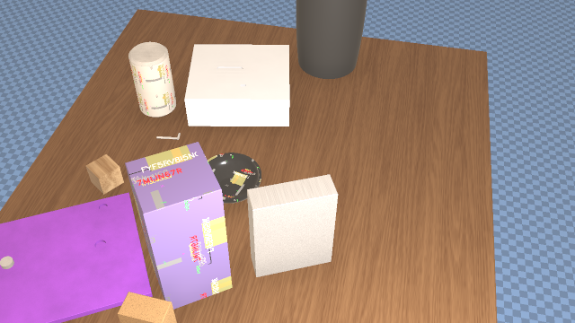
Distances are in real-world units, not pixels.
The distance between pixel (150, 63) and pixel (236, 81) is 6 in.
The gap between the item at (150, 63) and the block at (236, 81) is 1 in.
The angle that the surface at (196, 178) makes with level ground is 0 deg.
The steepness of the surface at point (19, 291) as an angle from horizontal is 0 deg.
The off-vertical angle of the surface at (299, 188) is 90 deg.
